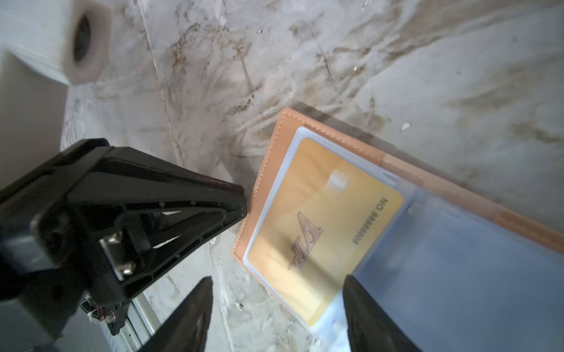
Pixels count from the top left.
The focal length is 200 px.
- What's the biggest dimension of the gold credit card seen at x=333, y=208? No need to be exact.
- 8 cm.
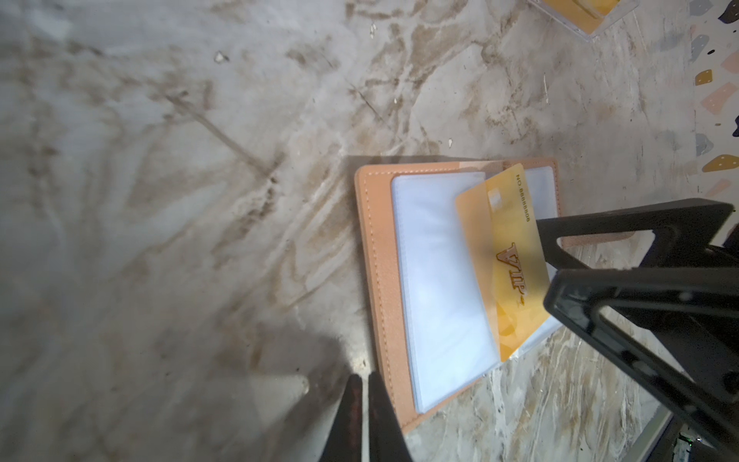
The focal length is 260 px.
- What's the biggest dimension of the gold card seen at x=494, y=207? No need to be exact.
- 8 cm.
